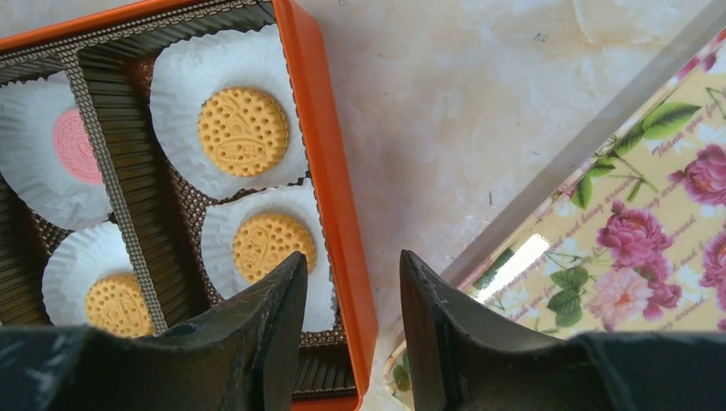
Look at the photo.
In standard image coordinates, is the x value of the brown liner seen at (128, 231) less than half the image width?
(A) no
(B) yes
(B) yes
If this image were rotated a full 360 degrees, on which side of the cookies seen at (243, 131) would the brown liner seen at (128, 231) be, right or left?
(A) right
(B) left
(B) left
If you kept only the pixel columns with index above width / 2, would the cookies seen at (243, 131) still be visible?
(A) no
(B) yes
(A) no
